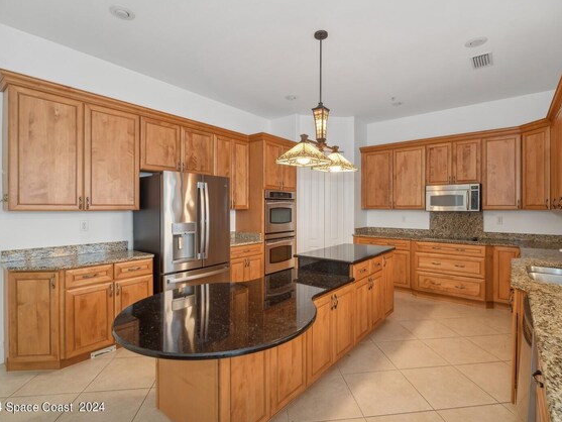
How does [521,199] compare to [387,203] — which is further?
[387,203]

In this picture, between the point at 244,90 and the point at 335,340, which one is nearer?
the point at 335,340

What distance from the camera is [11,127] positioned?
2.48 metres

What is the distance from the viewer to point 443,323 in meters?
3.51

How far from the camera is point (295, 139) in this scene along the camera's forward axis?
16.6ft

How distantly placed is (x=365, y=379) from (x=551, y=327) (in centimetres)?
153

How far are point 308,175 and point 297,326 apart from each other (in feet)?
12.6

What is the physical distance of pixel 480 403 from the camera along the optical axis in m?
2.07

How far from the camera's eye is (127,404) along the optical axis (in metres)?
2.11

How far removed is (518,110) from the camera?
4.15 metres

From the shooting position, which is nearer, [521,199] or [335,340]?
[335,340]

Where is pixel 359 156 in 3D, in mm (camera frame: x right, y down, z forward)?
(1462, -999, 5367)

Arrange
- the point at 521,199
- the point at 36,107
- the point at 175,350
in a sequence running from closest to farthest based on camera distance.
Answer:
the point at 175,350
the point at 36,107
the point at 521,199

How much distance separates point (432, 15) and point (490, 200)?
2942mm

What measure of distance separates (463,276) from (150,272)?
4126mm

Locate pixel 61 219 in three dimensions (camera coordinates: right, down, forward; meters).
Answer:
(-2.22, 0.09, 3.01)

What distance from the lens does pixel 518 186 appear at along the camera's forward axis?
13.0 ft

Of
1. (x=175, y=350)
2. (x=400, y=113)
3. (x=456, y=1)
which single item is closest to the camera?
(x=175, y=350)

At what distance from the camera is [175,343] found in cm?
120

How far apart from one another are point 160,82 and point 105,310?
276cm

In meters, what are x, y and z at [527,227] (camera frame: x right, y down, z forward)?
(3.60, 0.24, 4.17)

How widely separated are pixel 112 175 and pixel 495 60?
423 centimetres

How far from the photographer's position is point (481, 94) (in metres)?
4.06
